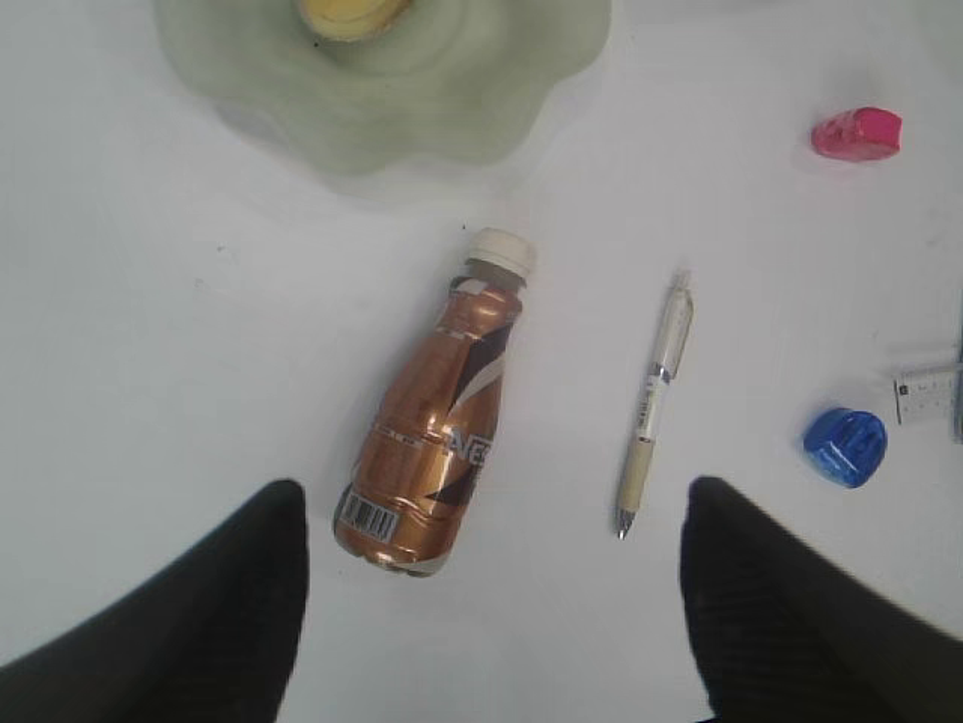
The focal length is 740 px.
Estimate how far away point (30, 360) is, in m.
0.357
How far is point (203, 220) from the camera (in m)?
0.371
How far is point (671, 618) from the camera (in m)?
0.408
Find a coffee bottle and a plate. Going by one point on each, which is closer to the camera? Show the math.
Coffee bottle: pixel (434, 414), depth ≈ 33.3 cm
Plate: pixel (452, 106), depth ≈ 38.5 cm
Compare the depths: 33.3 < 38.5
Closer to the camera: coffee bottle
